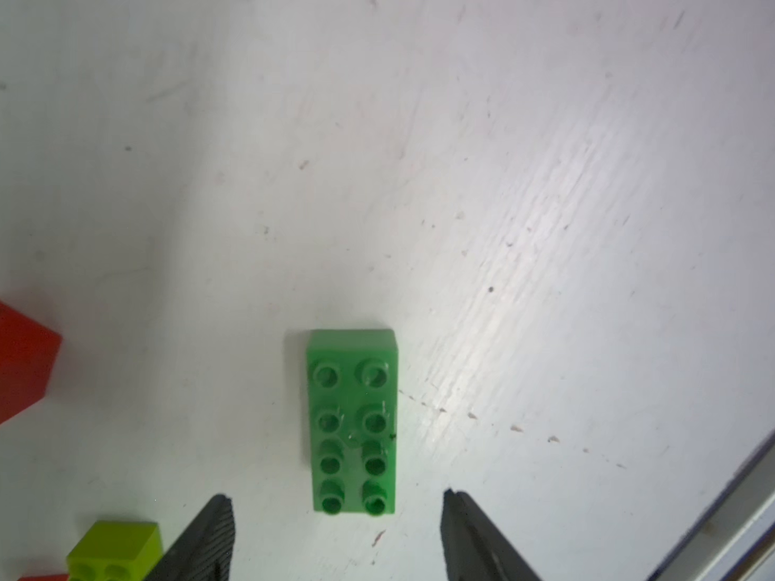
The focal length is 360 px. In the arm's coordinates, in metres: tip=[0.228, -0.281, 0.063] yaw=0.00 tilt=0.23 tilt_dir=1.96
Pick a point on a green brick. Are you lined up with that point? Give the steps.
Green brick: at (349, 356)
Going straight down, the gripper lands at: (351, 437)
Offset right in the picture ≈ -0.001 m
Offset up in the picture ≈ 0.029 m
Picture right, in the arm's axes = (cos(yaw), sin(yaw)) = (cos(0.00), sin(0.00)) = (1.000, 0.000)
Picture up, in the arm's axes = (-sin(yaw), cos(yaw)) = (0.000, 1.000)
Move = offset right × picture right + offset up × picture up = -0.001 × (1.000, 0.000) + 0.029 × (0.000, 1.000) = (-0.001, 0.029) m
Goal = tip + move = (0.228, -0.281) + (-0.001, 0.029) = (0.227, -0.252) m
Length of the move = √((-0.001)² + 0.029²) = 0.029 m
Lined up (within 0.02 m)? 0.029 ≥ 0.02, so no
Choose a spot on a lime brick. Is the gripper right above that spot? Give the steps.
Lime brick: at (117, 551)
Going straight down, the gripper lands at: (351, 437)
Offset right in the picture ≈ -0.104 m
Offset up in the picture ≈ -0.062 m
Picture right, in the arm's axes = (cos(yaw), sin(yaw)) = (cos(0.00), sin(0.00)) = (1.000, 0.000)
Picture up, in the arm's axes = (-sin(yaw), cos(yaw)) = (0.000, 1.000)
Move = offset right × picture right + offset up × picture up = -0.104 × (1.000, 0.000) + (-0.062) × (0.000, 1.000) = (-0.104, -0.062) m
Goal = tip + move = (0.228, -0.281) + (-0.104, -0.062) = (0.124, -0.343) m
Length of the move = √((-0.104)² + (-0.062)²) = 0.121 m
Lined up (within 0.02 m)? 0.121 ≥ 0.02, so no
